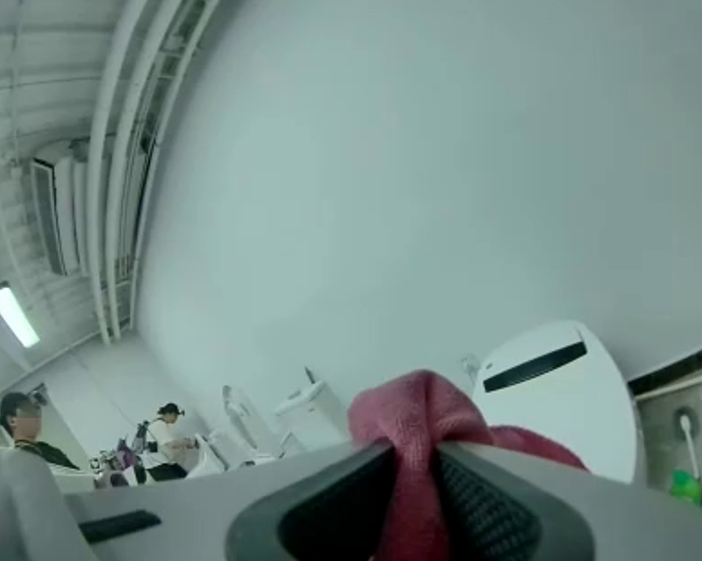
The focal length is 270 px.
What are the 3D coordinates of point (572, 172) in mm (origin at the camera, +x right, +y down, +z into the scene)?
(642, -349, 630)

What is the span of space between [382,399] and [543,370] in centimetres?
67.0

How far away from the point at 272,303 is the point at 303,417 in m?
0.649

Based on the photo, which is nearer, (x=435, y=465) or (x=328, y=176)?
(x=435, y=465)

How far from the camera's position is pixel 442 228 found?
0.924 m

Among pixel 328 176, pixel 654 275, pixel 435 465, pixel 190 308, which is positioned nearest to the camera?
pixel 435 465

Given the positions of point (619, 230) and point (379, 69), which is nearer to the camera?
point (619, 230)

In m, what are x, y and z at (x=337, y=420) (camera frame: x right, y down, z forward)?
(-0.078, 0.615, 1.125)

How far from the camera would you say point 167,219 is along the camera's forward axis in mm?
1946

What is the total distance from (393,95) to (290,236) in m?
0.758

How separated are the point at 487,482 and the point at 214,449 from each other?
299.9cm

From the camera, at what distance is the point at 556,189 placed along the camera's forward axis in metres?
0.673

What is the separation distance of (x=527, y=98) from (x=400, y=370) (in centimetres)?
118.3

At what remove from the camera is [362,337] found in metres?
1.283

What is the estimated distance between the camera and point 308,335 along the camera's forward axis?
1473 millimetres

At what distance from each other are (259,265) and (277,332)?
0.398m

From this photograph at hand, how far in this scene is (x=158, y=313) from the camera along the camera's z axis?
2605 millimetres

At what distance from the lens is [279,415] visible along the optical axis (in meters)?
1.270

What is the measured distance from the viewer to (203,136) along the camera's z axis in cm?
149.2

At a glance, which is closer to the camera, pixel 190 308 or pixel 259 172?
pixel 259 172

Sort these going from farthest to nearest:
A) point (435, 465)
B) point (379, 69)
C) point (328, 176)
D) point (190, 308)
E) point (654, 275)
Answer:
point (190, 308) → point (328, 176) → point (379, 69) → point (654, 275) → point (435, 465)

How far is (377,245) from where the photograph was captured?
1093mm

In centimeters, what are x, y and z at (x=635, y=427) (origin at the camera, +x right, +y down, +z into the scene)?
(49.5, 25.7, 27.4)
